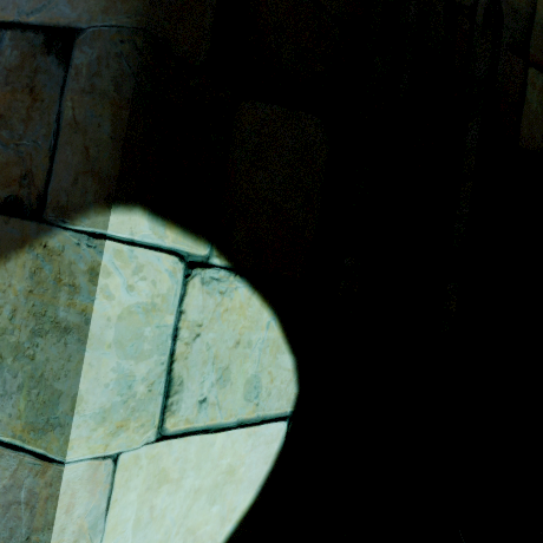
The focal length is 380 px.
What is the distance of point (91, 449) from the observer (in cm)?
114

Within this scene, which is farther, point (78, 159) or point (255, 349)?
point (255, 349)

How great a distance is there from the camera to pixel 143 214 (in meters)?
1.21

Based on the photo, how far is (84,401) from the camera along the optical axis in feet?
3.66

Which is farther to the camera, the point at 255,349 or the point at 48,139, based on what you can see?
the point at 255,349

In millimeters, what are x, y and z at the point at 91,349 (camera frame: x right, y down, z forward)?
(-509, 228, 1122)

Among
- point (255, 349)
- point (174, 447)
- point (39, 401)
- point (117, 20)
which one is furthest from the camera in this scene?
point (255, 349)

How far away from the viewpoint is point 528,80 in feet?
8.74

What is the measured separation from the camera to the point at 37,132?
1.23 meters

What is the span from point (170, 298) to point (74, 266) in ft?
0.94

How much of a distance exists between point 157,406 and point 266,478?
2.23 feet

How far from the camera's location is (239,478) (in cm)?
153

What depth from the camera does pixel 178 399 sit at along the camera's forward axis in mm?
1324

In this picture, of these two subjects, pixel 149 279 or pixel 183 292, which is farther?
pixel 183 292

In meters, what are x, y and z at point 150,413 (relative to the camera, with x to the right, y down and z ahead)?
(-0.39, 0.47, 1.26)

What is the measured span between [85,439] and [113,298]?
1.35 feet

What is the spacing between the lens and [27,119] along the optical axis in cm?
124

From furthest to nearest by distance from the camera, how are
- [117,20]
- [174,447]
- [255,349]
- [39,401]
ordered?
[255,349] → [174,447] → [117,20] → [39,401]

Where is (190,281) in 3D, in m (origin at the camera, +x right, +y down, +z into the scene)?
(-0.27, 0.04, 1.33)

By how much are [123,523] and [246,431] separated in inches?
20.0

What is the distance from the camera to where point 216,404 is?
1.44m

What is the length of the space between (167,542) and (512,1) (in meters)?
3.77

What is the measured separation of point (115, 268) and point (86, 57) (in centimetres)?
65
